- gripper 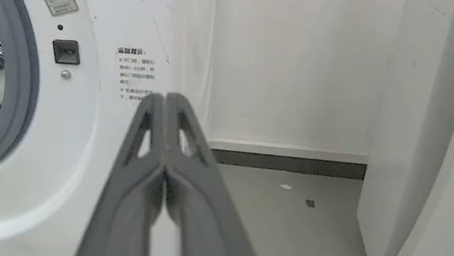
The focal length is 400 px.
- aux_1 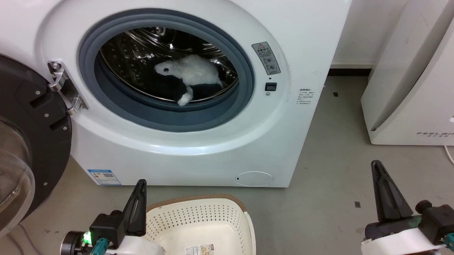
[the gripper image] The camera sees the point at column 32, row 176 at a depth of 16.0 inches.
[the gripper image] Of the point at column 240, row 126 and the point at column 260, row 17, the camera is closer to the point at column 260, row 17.
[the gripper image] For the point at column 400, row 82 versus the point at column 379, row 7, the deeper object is the point at column 379, row 7.
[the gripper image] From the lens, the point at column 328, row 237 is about 33.1 inches away.
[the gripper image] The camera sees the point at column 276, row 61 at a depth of 33.8 inches.
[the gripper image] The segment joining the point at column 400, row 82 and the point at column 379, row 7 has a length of 8.9 inches.
